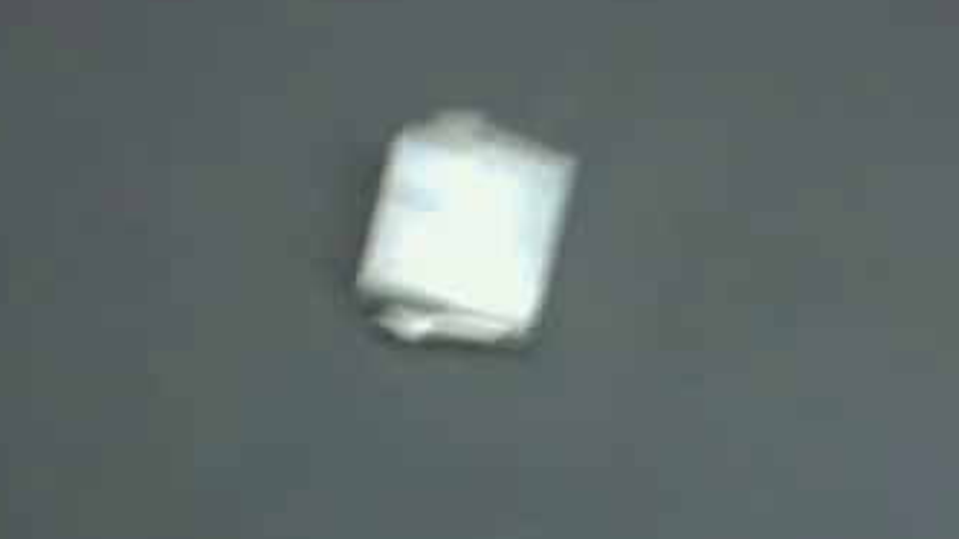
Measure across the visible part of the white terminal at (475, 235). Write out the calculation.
True size ≈ 2.6 cm
Opposite edges: (371, 209), (553, 255)
Apparent size = √((553 - 371)² + (255 - 209)²) = 188 px
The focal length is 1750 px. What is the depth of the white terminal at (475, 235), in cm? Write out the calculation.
Depth = focal length × true size / apparent size = 1750 × 2.6 / 188 = 24.2 cm
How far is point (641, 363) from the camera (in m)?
0.250
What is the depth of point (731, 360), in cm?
25.1
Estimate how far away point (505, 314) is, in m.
0.240
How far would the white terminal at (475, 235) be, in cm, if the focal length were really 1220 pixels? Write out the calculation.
Depth = focal length × true size / apparent size = 1220 × 2.6 / 188 = 16.9 cm
